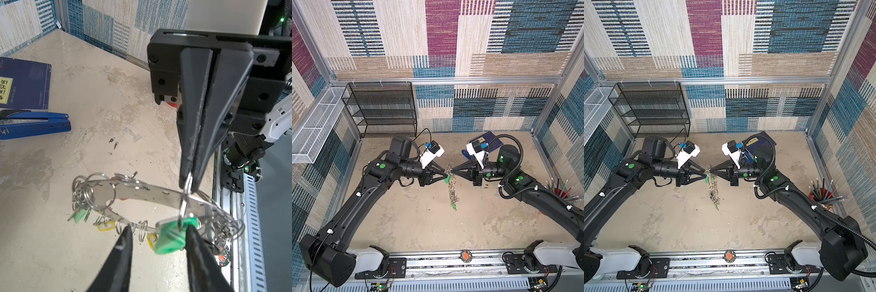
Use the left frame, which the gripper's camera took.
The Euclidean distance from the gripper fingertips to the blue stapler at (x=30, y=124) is 17.0 in.
